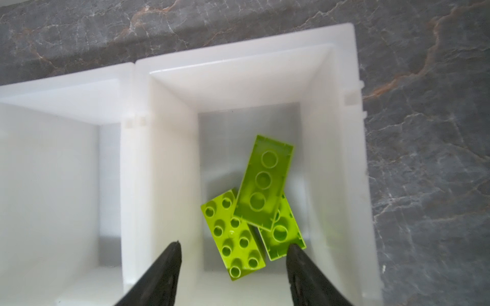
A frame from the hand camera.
1. How far must I translate sideways so my jaws align with the green brick located at column 284, row 234, in centimeters? Count right as positive.
+4.2
2. Fingertips to the lime green lego located at column 239, row 244, what's the distance, in centimeters?
4.4
3. The green brick located at column 284, row 234: how far in front of the fingers, along the direction the hand points, in centimeters?
3.3
